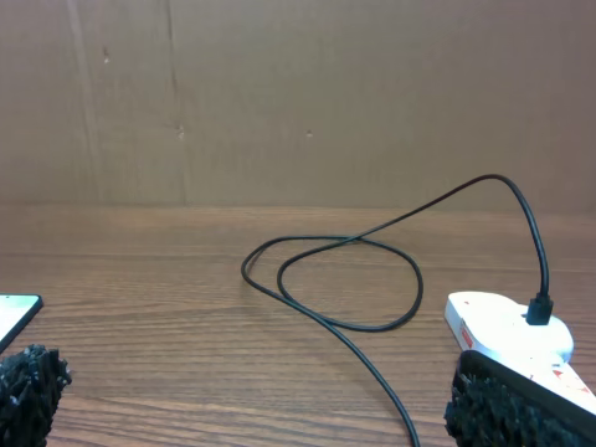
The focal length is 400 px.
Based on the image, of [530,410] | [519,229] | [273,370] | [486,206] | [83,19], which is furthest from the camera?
[486,206]

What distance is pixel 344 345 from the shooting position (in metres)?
0.36

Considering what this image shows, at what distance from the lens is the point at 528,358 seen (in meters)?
0.30

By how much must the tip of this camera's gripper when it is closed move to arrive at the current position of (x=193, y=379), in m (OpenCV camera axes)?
(-0.076, 0.092, 0.226)

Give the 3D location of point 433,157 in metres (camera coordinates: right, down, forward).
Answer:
(0.192, -0.095, 0.595)

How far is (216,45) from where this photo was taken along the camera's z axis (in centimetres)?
52.4

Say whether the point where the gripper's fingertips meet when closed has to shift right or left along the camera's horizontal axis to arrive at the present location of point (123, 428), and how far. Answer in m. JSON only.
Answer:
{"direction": "left", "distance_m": 0.116}

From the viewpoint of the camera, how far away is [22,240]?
520 millimetres

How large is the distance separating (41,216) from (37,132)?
12.9 centimetres

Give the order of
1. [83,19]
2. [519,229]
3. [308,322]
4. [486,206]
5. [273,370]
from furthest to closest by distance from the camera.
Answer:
[486,206] > [519,229] > [83,19] > [308,322] > [273,370]

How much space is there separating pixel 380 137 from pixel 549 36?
0.23m

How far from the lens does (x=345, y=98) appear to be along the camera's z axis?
0.56 meters

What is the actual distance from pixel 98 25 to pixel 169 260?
32.8 cm

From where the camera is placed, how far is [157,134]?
1.896 ft

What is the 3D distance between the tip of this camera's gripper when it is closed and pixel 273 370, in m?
0.25

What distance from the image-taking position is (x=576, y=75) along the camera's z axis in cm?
54.7

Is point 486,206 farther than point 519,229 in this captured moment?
Yes

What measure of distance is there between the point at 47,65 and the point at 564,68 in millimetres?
690

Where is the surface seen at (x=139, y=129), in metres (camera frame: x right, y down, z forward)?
(-0.234, -0.139, 0.574)

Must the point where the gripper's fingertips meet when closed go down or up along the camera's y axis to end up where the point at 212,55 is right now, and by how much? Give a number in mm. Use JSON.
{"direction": "up", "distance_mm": 261}

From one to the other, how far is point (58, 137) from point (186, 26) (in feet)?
0.85

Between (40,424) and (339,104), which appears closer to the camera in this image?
(40,424)

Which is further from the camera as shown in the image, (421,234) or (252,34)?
(421,234)

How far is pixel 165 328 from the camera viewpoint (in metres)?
0.37

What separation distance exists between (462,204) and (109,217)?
532 millimetres

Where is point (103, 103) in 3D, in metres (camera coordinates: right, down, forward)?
(-0.281, -0.174, 0.557)

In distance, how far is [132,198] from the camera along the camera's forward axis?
2.045 ft
